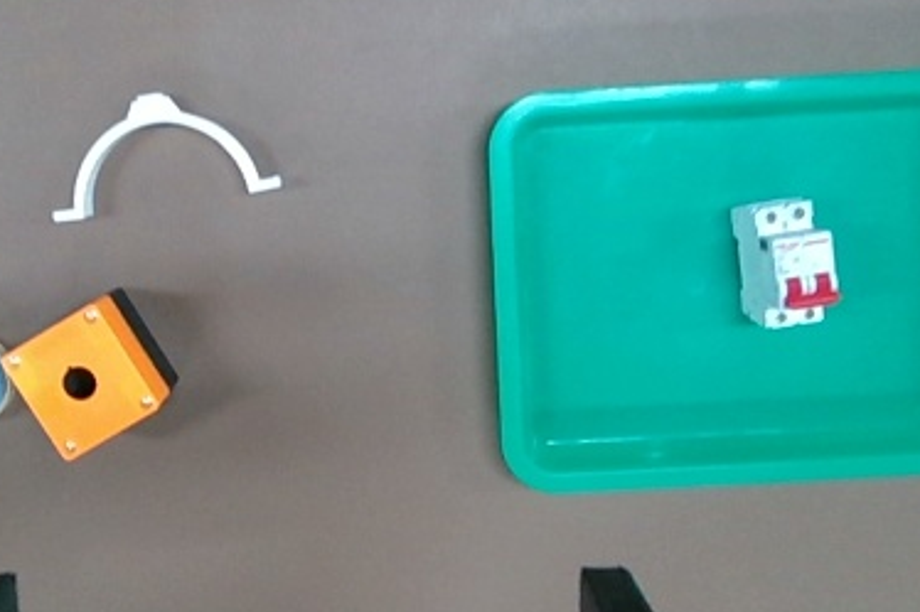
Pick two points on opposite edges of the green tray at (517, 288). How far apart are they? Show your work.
Actual size: about 26.1 cm
Opposite edges: (749, 83), (769, 483)
Size in the image = sqrt((769 - 749)^2 + (483 - 83)^2) = 400 px
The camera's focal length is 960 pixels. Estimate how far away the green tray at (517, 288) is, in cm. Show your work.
Distance = focal length * actual size / size in the image = 960 * 26.1 / 400 = 62.6 cm
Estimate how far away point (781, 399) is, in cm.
64.0
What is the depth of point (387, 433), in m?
0.653
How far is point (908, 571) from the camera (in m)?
0.655
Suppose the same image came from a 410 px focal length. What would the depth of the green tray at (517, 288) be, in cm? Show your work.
Distance = focal length * actual size / size in the image = 410 * 26.1 / 400 = 26.8 cm
